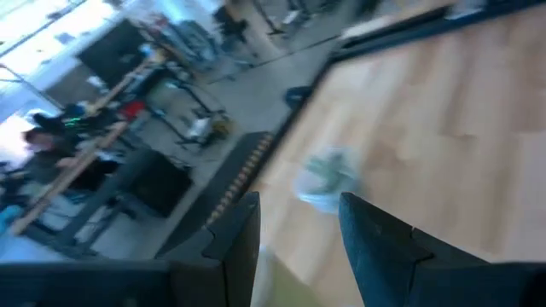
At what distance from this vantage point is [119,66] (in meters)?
2.837

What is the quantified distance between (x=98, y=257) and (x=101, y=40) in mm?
2202

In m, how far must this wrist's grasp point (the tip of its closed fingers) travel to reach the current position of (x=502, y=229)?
0.261

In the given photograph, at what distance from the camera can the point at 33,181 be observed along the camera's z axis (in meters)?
2.463

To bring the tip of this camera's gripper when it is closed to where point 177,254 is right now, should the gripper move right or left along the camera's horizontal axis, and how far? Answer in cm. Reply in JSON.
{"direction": "left", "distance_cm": 3.2}

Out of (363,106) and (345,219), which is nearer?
(345,219)

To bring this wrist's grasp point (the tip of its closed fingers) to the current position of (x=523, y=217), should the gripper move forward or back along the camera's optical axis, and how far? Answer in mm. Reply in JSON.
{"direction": "forward", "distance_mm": 149}

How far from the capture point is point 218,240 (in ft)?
0.222

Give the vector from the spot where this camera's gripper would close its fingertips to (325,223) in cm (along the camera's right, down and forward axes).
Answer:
(6.1, 7.7, 28.1)

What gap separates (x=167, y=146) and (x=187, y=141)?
14.30 inches

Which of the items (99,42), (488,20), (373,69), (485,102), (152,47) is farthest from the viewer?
(152,47)

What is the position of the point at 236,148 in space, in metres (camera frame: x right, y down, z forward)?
(-0.353, -0.068, 2.522)

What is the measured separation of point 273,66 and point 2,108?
3.119m

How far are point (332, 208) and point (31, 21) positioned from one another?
4449 mm

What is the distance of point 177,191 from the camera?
2640 millimetres

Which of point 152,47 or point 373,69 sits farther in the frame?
point 152,47

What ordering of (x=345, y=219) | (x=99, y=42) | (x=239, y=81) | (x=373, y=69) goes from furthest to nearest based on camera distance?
1. (x=239, y=81)
2. (x=99, y=42)
3. (x=373, y=69)
4. (x=345, y=219)

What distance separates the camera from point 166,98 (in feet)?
12.971

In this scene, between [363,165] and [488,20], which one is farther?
[488,20]

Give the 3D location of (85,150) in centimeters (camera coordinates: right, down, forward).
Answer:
(-173.9, -5.3, 250.9)

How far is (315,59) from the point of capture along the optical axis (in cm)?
318.9

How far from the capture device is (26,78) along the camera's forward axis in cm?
308.0

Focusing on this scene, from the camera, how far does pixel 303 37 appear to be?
3872mm

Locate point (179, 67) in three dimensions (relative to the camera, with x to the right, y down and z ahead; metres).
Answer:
(-1.131, -1.044, 3.245)

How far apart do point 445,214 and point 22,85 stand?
165.19 inches

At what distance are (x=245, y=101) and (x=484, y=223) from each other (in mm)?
3443

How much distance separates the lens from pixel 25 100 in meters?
3.039
